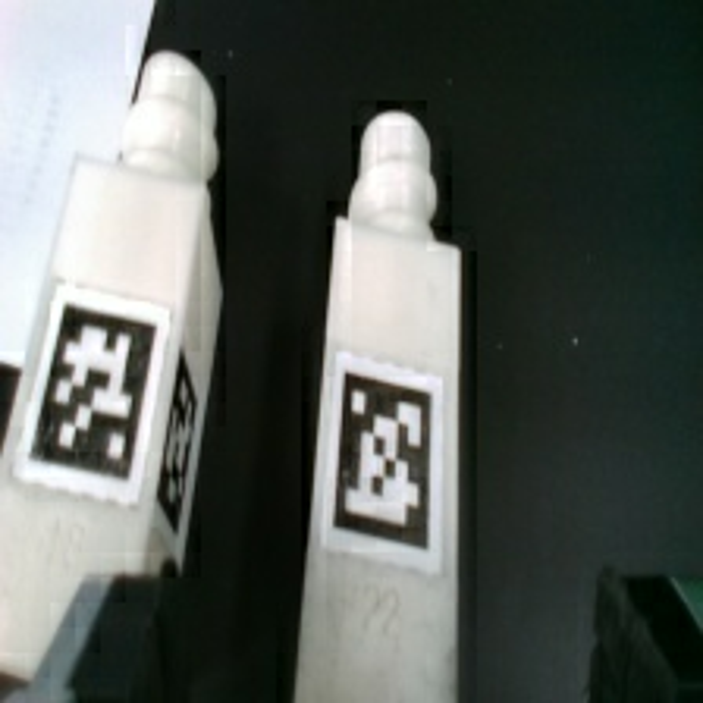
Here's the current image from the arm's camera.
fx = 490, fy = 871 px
Query: How far into the scene is the point at 541,466, counting from the camera (m)?
Result: 0.139 m
Query: How far into the scene is the point at 415,145, counting from the camera (m)?
Result: 0.131 m
Query: How far into the scene is the point at 601,516, counting from the camera (m)?
Result: 0.137 m
Query: How far into the scene is the point at 48,202, counting from the camera (m)?
Result: 0.142 m
Query: How far into the scene is the point at 553,246, counting from the camera (m)?
Result: 0.157 m
Query: How far into the scene is the point at 484,158, counting from the camera (m)?
Result: 0.163 m
